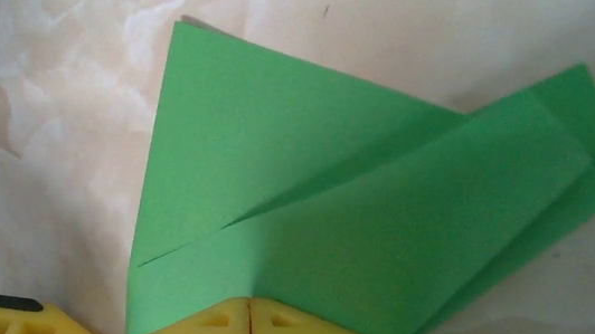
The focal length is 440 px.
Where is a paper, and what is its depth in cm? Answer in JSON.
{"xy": [308, 187], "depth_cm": 7.9}
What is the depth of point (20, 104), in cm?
14.7
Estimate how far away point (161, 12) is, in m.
0.098
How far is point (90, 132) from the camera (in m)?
0.123
